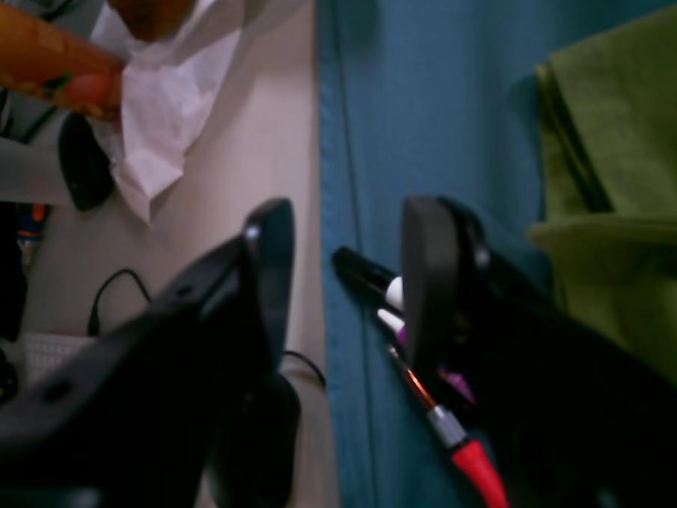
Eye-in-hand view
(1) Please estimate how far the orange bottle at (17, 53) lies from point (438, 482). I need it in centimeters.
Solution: 39.9
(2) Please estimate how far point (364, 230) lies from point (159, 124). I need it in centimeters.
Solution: 20.3
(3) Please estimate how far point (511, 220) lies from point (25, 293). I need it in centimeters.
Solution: 64.3
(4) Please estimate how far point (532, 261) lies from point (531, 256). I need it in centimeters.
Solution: 0.2
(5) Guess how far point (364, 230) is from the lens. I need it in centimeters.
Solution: 24.2
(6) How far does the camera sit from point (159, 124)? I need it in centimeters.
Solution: 33.4
